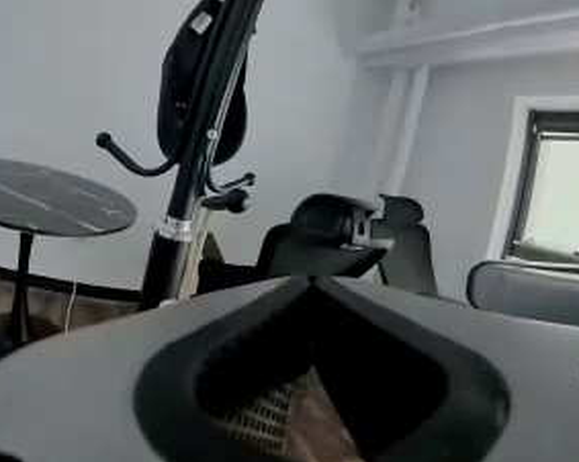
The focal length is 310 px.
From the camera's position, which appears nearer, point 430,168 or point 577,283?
point 577,283

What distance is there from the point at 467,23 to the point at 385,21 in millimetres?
1093

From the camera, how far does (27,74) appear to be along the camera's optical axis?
115.5 centimetres

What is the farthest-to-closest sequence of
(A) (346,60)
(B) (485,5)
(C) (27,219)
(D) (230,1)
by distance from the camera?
(A) (346,60) > (B) (485,5) > (C) (27,219) > (D) (230,1)

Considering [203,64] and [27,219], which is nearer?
[203,64]

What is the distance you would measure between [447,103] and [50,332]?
261.3 centimetres

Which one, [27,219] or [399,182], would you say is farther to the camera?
[399,182]

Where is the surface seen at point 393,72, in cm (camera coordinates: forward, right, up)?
(195.0, 76.9, 111.8)

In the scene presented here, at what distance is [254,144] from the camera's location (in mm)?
1886

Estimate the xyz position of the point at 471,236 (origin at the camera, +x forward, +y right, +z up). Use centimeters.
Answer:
(170.3, 106.2, -8.0)

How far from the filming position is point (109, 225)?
100.8 centimetres

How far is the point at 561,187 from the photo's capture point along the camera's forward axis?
1.49 metres

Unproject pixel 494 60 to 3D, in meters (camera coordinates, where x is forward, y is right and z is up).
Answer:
(1.504, 1.316, 1.000)

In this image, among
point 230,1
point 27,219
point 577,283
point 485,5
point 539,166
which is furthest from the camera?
point 539,166

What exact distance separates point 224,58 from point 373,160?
191.4 cm

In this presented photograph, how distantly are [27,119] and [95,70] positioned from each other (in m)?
0.43

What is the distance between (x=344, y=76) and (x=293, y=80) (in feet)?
1.50

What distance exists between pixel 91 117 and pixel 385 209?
1.62 meters

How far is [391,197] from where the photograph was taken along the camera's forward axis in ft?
5.44

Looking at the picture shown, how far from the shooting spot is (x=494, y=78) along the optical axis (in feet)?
5.00

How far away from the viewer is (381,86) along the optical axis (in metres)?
2.03

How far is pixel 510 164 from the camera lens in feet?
5.06

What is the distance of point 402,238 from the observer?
1627 mm
